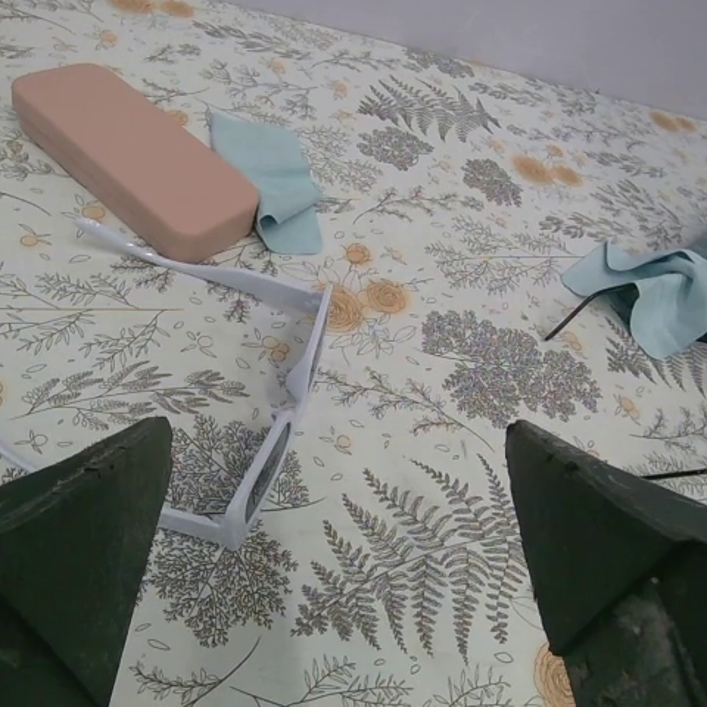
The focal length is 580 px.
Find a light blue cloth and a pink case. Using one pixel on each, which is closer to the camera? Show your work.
Light blue cloth: pixel (262, 150), depth ≈ 42.7 cm
Pink case: pixel (184, 199), depth ≈ 33.6 cm
Depths: 33.6 < 42.7
Closer to the camera: pink case
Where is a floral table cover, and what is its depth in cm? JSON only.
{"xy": [377, 588], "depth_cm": 27.1}
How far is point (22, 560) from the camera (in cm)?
8.1
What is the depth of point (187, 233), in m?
0.32
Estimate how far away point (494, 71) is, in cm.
63.2
